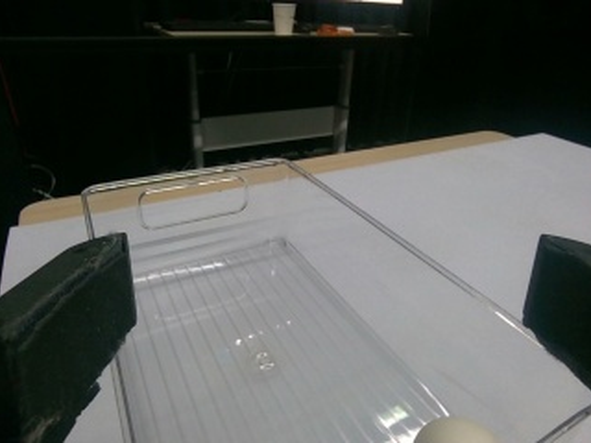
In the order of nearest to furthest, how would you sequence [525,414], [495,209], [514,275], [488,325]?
1. [525,414]
2. [488,325]
3. [514,275]
4. [495,209]

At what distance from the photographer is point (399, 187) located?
1.601 feet

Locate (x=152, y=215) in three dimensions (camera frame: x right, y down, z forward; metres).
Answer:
(-0.145, -0.007, 0.405)

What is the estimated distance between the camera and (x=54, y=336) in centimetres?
6.1

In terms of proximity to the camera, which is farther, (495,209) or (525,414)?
(495,209)

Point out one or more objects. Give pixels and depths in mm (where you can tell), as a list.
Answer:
- tray [192,198]: 439 mm
- white cup [285,17]
- ball [457,432]

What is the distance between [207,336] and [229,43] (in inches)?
40.82

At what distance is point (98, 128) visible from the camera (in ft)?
4.544

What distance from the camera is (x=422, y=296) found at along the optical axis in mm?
314

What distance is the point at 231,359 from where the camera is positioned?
9.91 inches

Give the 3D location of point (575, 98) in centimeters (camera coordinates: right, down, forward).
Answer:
(76.7, -33.7, 109.4)

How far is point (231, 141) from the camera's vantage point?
185.6 centimetres

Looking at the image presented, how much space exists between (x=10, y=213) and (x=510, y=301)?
1.275 metres

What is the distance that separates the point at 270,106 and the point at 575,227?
1.632m

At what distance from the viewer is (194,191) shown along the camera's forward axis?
0.454m

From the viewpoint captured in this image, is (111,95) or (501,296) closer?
(501,296)

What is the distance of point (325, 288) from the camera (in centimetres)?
31.5

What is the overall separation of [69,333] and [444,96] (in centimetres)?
174.5
